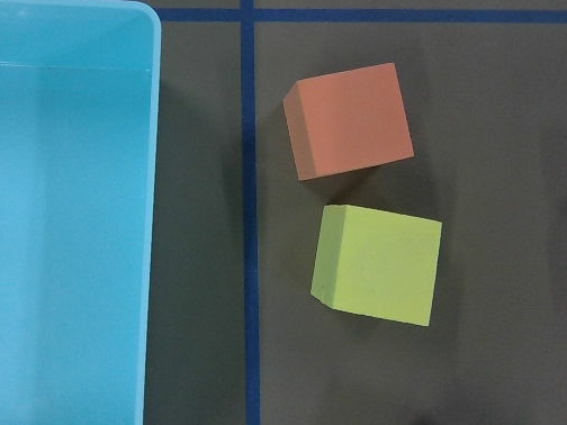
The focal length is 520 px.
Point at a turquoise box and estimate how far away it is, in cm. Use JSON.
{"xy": [1, 213], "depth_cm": 36.4}
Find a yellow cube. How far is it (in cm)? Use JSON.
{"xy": [377, 264], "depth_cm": 31.8}
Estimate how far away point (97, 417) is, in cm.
35.8
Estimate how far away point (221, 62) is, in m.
0.381
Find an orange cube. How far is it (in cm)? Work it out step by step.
Location: (350, 121)
Edge pixels: (337, 73), (356, 169)
Apparent size = √((356 - 337)² + (169 - 73)²) = 98 px
Real size ≈ 6.1 cm
Distance = focal length × real size / apparent size = 520 × 6.1 / 98 = 32.4 cm
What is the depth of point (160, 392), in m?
0.364
